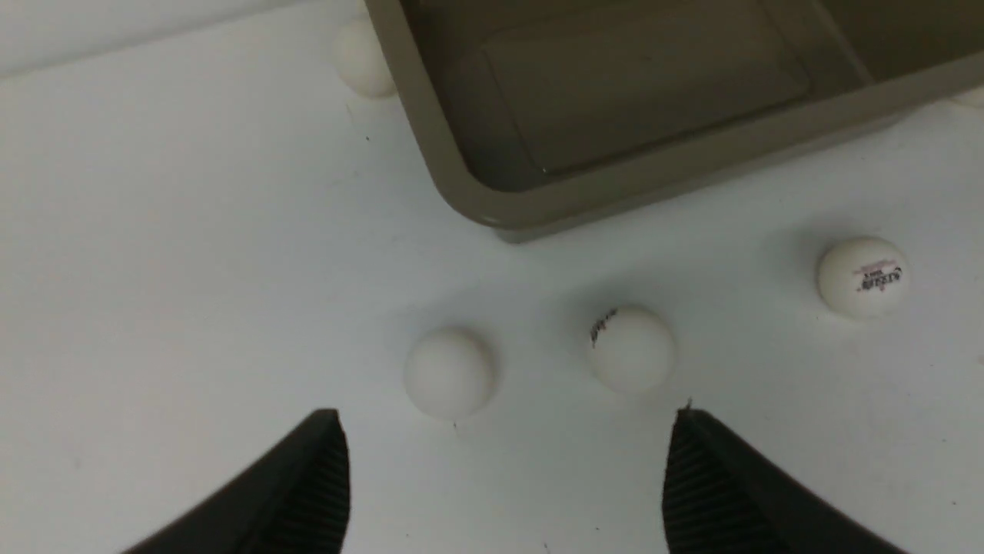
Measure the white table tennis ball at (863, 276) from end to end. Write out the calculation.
Physical size ≈ 3.9 cm
Opposite edges: (856, 238), (871, 317)
Size in pixels = √((871 - 856)² + (317 - 238)²) = 80 px
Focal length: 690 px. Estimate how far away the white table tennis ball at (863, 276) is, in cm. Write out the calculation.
Depth = focal length · physical size / size in pixels = 690 · 3.9 / 80 = 33.6 cm
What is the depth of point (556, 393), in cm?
32.9
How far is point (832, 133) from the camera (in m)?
0.29
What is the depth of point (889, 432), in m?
0.33
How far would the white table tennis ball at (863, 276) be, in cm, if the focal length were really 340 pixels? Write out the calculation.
Depth = focal length · physical size / size in pixels = 340 · 3.9 / 80 = 16.6 cm
